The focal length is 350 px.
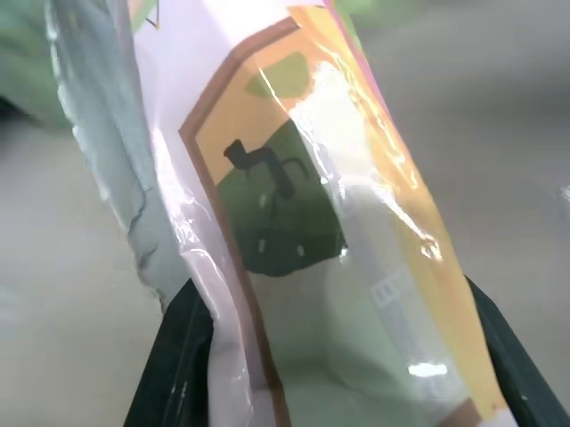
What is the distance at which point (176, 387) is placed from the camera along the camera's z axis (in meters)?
0.060

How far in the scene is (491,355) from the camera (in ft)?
0.219

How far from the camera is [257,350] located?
2.66 inches

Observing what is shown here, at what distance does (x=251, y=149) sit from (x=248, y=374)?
0.044 meters

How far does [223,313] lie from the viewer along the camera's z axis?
2.72 inches

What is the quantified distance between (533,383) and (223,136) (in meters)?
0.075

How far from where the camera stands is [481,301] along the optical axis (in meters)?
0.075

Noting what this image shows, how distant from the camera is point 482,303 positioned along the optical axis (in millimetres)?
74

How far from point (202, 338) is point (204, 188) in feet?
0.100

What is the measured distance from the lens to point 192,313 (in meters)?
0.070

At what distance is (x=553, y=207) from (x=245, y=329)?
19.0 centimetres

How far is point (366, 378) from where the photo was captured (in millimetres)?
64

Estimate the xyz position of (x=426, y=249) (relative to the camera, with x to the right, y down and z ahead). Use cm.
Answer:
(2.6, 0.6, 6.5)

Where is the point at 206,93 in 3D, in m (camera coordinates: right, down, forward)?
(-0.017, -0.026, 0.074)

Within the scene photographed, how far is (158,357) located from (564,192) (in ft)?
0.706

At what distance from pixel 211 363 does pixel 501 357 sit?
5.5 centimetres

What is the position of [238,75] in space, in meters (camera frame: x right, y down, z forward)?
(-0.010, -0.029, 0.072)

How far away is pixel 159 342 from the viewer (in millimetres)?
68
